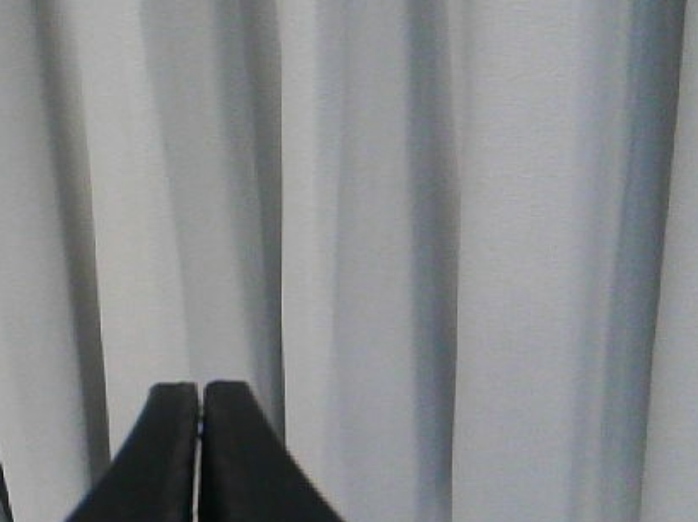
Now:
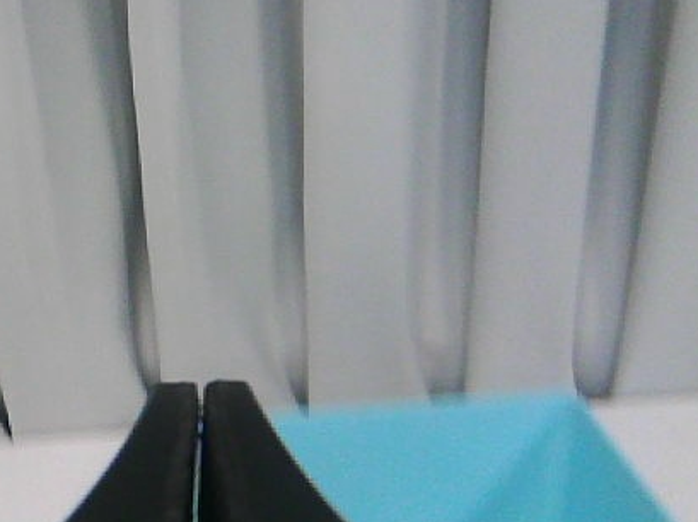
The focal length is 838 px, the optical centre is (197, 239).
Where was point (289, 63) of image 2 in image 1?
[442, 343]
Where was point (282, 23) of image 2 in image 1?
[437, 306]
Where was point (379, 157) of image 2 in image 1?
[537, 450]
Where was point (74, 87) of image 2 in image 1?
[227, 358]
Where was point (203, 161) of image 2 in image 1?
[351, 434]
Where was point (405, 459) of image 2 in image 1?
out of view
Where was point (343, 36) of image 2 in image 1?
[503, 334]
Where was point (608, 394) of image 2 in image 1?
out of view
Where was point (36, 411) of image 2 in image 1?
out of view
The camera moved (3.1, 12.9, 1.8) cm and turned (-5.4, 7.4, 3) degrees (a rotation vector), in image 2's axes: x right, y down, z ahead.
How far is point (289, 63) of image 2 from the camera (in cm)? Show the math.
Same point in image 1: (442, 343)
Lens distortion: small
Corrected for the turn = (442, 343) rotated by (5.4, -7.4, -3) degrees = (330, 252)
Disparity in y = 252 - 63 = 189 px
Pixels from centre = 252 - 239 = 13 px
Depth = (focal length × move down - pixels from centre × move ahead) / disparity = (838 × 12.9 - 13 × 1.8) / 189 = (10810.2 - 23.4) / 189 = 10786.8 / 189 = 57.1 cm
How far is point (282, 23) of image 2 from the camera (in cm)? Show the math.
Same point in image 1: (437, 306)
Lens distortion: small
Corrected for the turn = (437, 306) rotated by (5.4, -7.4, -3) degrees = (324, 217)
Disparity in y = 217 - 23 = 194 px
Pixels from centre = 217 - 239 = -22 px
Depth = (focal length × move down - pixels from centre × move ahead) / disparity = (838 × 12.9 - (-22) × 1.8) / 194 = (10810.2 - (-39.6)) / 194 = 10849.8 / 194 = 55.9 cm
